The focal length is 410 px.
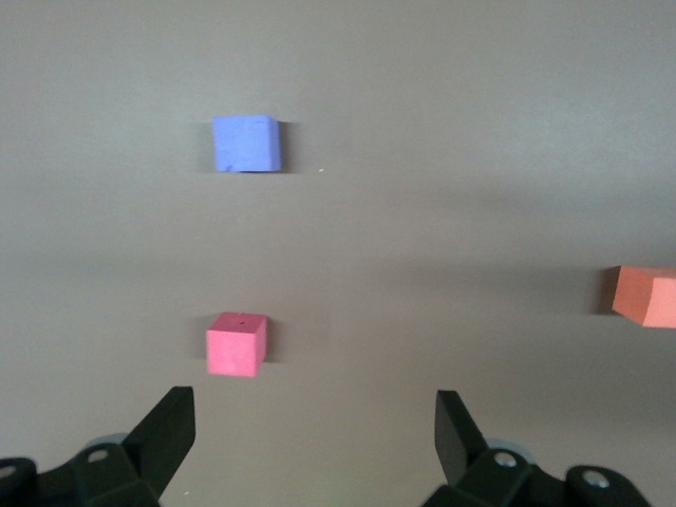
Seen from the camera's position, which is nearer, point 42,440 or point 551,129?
point 551,129

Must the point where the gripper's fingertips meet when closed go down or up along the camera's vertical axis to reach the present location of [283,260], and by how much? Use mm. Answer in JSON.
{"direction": "up", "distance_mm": 59}

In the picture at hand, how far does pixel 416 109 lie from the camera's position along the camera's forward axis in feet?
1.578

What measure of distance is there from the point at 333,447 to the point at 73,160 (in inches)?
20.55

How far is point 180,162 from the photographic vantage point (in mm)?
507

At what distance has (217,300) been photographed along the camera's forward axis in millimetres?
548

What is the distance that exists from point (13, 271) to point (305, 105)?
455 mm

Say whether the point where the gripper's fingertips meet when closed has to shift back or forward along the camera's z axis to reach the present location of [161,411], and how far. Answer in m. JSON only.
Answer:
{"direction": "back", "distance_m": 0.035}

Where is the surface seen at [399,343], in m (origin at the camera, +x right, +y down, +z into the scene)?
(0.079, 0.115, 0.551)

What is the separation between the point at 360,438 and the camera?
0.588m

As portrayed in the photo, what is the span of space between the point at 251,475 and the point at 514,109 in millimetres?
620

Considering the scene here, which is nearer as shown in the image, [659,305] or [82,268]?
[659,305]

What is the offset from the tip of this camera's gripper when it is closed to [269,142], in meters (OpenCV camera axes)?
(-0.067, -0.188, 0.279)

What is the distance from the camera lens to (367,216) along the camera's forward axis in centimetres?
51.3

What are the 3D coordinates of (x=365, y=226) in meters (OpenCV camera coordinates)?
(0.031, -0.040, 0.516)

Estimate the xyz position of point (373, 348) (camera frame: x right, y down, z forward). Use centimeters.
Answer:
(4.3, 12.2, 55.5)

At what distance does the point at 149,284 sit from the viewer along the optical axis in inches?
21.53

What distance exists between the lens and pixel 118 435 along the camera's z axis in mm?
573

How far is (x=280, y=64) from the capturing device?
1.560ft

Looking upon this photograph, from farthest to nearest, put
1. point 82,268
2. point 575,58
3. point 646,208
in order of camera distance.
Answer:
point 82,268, point 646,208, point 575,58

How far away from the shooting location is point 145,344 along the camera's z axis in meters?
0.569

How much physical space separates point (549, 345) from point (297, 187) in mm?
393

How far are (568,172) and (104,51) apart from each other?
1.880 feet

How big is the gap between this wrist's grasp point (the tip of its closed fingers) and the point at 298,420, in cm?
45.9

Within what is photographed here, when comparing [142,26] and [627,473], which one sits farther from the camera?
[627,473]

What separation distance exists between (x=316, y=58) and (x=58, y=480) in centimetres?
47.1

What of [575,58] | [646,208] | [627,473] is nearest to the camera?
[575,58]
